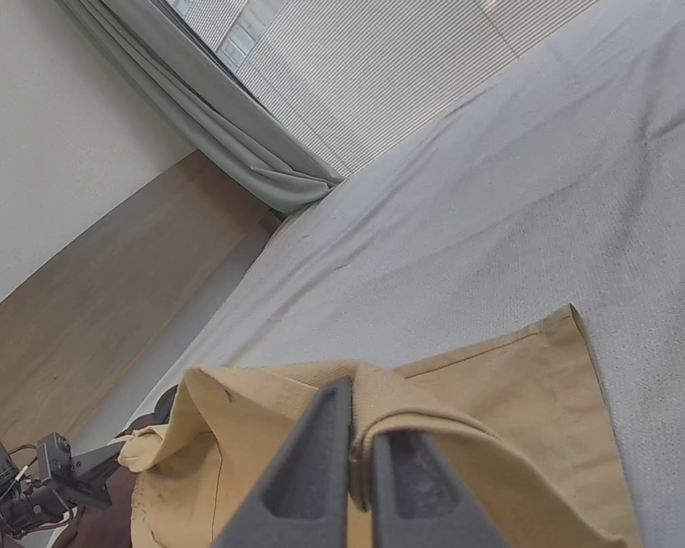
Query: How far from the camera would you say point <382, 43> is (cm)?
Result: 96.1
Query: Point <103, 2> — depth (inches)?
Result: 36.7
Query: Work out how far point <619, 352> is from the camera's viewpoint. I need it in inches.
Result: 6.4
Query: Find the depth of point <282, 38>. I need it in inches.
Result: 41.7
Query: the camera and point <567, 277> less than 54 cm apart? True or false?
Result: true
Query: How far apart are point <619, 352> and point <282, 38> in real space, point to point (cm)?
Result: 130.9
